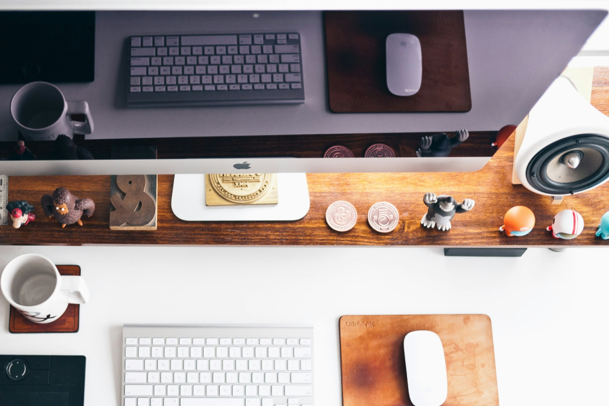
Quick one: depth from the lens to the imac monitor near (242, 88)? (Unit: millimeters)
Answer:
620
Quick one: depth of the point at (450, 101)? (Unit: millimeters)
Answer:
636
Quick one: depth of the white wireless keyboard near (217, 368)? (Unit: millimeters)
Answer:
865
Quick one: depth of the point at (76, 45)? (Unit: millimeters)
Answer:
610
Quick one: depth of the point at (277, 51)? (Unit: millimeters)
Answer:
614
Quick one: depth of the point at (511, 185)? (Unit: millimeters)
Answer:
815
